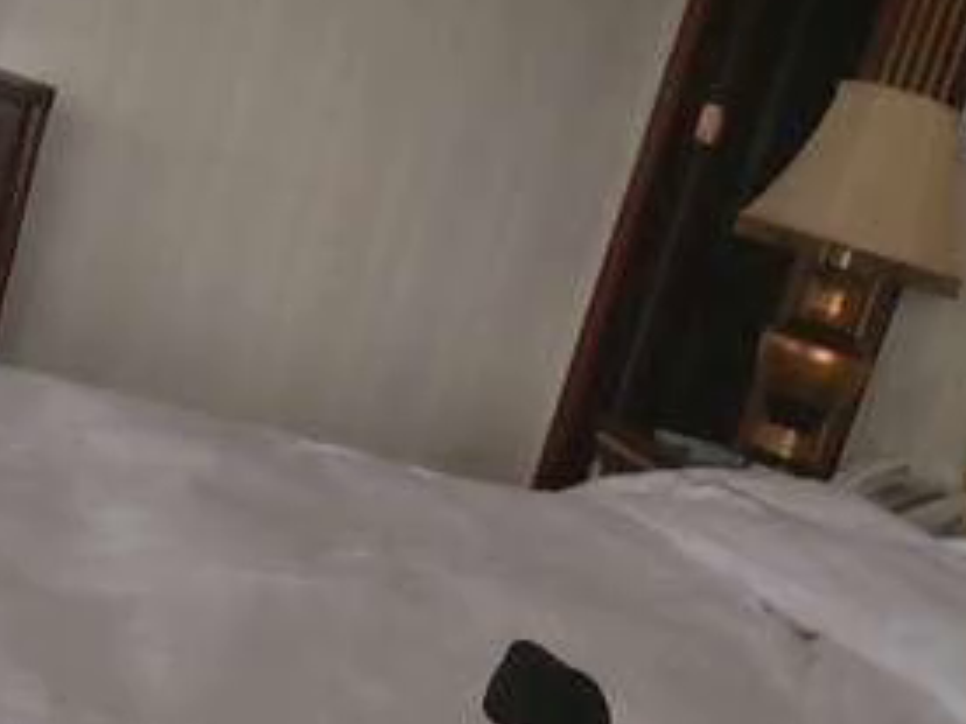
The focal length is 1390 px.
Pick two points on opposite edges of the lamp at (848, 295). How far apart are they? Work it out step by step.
Real span ≈ 69.4 cm
Endpoints: (848, 82), (848, 431)
Apparent span = 431 − 82 = 349 px
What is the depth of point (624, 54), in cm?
370.6
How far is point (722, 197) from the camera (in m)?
3.736
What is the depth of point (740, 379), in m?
3.848
